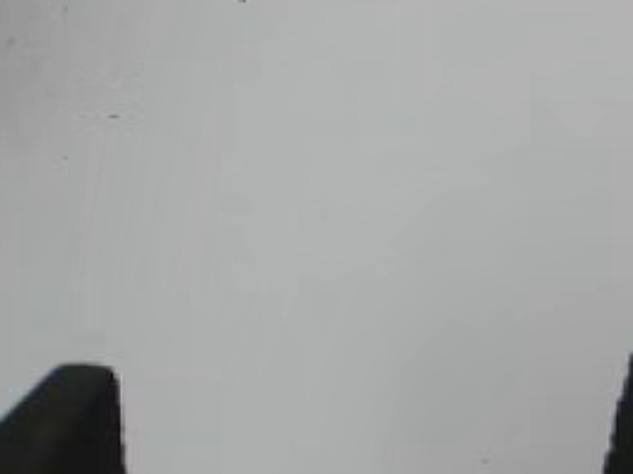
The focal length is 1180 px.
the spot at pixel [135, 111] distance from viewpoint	435 mm
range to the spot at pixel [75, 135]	432 mm
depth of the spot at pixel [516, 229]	388 mm
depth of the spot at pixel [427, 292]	379 mm
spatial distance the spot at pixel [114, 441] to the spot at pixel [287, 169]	298 mm
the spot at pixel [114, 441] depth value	118 mm
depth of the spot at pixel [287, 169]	412 mm
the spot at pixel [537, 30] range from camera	432 mm
